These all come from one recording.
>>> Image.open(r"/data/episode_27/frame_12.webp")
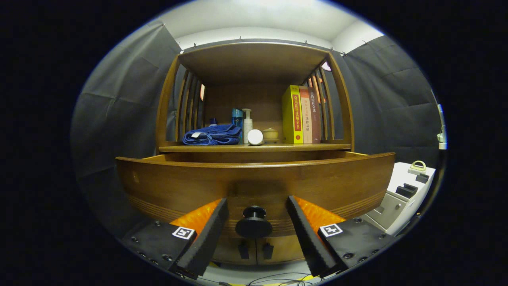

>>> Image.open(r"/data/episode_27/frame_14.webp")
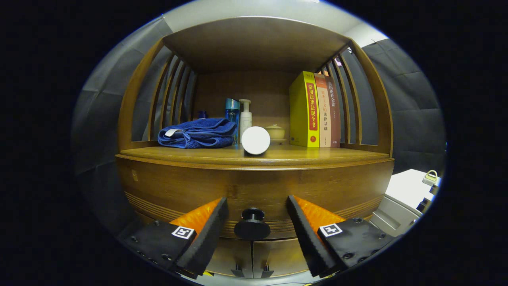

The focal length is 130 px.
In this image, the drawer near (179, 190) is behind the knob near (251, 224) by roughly 4.0 centimeters.
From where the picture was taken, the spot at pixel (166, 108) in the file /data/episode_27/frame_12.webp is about 31.0 centimeters away.
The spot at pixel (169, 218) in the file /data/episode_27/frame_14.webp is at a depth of 15.2 centimeters.
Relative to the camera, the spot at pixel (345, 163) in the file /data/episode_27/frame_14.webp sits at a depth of 15.0 centimeters.
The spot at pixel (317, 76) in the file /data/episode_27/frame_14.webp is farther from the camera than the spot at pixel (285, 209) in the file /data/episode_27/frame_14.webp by 17.6 centimeters.
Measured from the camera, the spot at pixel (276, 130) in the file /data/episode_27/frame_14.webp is 43.0 centimeters away.
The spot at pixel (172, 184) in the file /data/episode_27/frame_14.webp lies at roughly 14.6 centimeters from the camera.
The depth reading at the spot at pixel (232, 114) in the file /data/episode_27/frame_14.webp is 43.6 centimeters.
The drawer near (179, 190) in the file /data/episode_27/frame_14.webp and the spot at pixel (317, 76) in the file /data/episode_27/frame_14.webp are 48.7 centimeters apart.
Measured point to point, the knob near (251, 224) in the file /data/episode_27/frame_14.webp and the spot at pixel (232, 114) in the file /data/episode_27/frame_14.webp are 40.6 centimeters apart.
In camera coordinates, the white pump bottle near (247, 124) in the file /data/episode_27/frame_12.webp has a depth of 60.4 centimeters.
